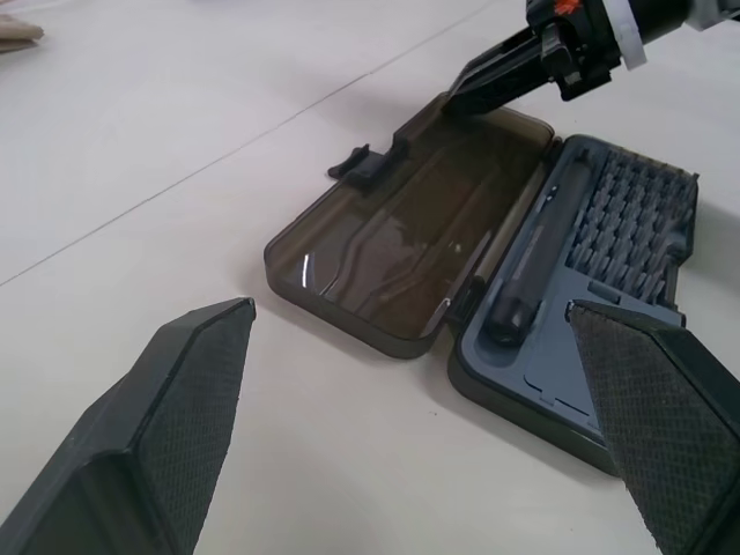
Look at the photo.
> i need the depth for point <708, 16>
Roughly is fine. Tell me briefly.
227mm or so.
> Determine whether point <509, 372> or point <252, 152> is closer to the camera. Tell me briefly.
Point <509, 372>, it seems.
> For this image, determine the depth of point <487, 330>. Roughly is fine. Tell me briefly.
182mm, roughly.
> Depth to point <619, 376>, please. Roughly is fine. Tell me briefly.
Close to 82mm.
